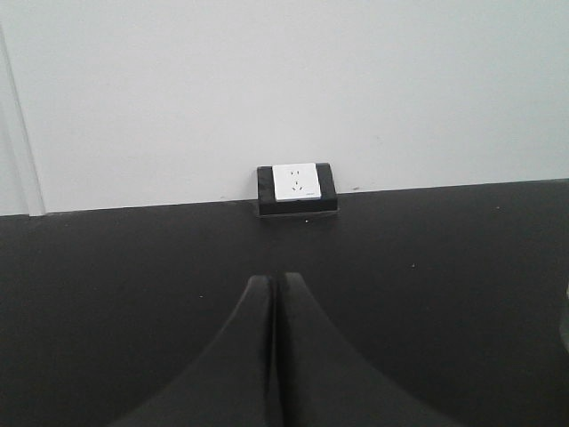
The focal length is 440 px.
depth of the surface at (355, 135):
0.86 m.
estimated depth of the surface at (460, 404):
0.39 m.
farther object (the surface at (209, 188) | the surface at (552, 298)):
The surface at (209, 188).
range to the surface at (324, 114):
0.84 m.
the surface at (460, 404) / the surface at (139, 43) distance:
0.71 m.
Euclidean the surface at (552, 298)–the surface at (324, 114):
0.48 m.
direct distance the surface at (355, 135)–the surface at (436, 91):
0.17 m.
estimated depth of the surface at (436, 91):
0.84 m.
